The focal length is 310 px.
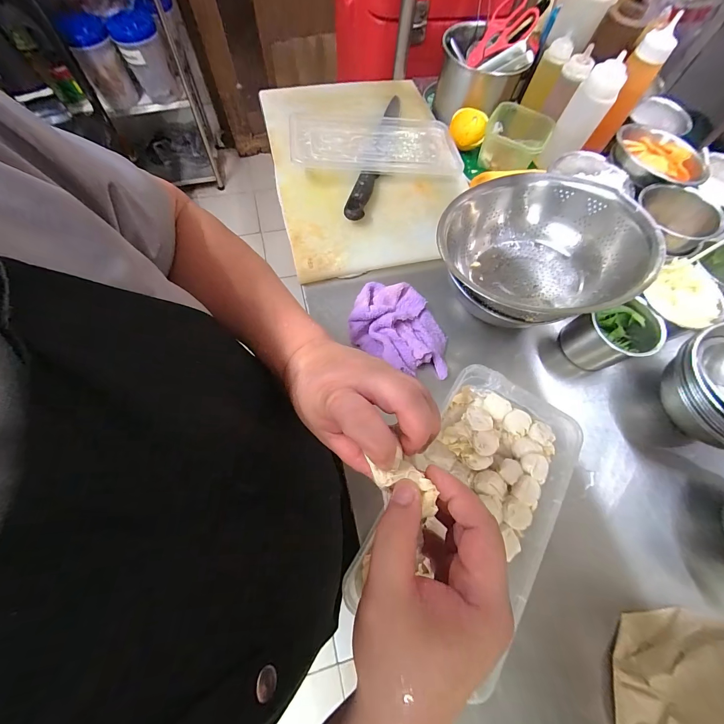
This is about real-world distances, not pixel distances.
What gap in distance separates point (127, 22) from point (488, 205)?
1477 mm

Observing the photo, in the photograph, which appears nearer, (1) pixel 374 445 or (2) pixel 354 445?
(1) pixel 374 445

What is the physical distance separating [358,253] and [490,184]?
0.23 meters

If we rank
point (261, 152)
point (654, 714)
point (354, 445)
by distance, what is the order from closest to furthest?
point (354, 445)
point (654, 714)
point (261, 152)

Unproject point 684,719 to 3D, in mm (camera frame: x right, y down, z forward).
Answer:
(308, 341, 293)

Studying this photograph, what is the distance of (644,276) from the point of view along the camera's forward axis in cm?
34.2

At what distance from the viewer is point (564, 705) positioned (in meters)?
0.34

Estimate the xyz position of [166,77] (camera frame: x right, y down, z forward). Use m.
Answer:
(-0.753, -1.095, 1.185)

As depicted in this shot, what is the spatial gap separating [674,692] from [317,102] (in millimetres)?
1000

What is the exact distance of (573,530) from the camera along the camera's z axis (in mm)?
396

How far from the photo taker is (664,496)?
0.42 meters

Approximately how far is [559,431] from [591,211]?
32.1cm

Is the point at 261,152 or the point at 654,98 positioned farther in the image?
the point at 261,152

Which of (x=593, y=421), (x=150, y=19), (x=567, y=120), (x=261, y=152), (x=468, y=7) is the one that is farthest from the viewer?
(x=261, y=152)

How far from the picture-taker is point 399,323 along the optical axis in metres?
0.46

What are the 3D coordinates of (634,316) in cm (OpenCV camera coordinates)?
(38.5, -6.4, 43.6)

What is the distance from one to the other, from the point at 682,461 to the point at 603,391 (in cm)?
13.3

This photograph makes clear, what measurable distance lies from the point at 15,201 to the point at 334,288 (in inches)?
15.78

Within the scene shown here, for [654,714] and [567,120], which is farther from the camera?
[567,120]

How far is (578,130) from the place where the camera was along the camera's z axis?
1.860 feet

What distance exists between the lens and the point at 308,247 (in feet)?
1.69

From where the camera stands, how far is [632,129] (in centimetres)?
52.3

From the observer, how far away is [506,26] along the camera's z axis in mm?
600
